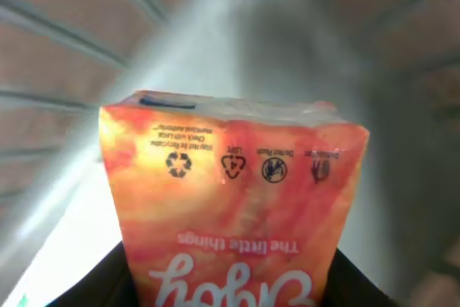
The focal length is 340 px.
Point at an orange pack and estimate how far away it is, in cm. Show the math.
Location: (233, 169)
Edges: (114, 198), (351, 200)
Apparent span = √((351 - 114)² + (200 - 198)²) = 237 px
Real span ≈ 4.4 cm
Depth = focal length · real span / apparent span = 340 · 4.4 / 237 = 6.3 cm
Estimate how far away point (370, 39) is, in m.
0.204
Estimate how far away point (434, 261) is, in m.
0.207
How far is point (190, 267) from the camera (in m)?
0.063
